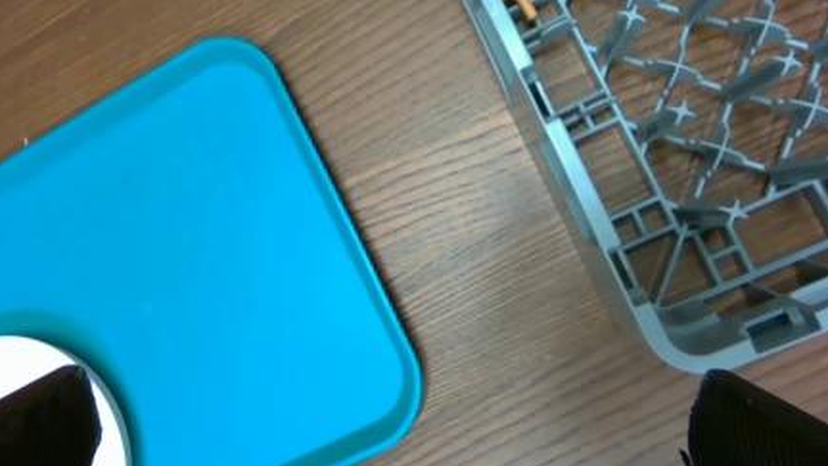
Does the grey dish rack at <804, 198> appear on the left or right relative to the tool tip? It's right for the grey dish rack at <804, 198>.
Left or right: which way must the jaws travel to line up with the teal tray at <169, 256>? Confirmed: left.
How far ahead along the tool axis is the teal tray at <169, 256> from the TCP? That'd be 12.3 in.
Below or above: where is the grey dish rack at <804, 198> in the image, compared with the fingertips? In the image, the grey dish rack at <804, 198> is above the fingertips.
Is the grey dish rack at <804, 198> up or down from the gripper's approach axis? It's down.
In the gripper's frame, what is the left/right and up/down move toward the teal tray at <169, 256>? Move 6.4 in to the left and 6.7 in down.
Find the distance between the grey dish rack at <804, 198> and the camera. The depth is 14.2 in.
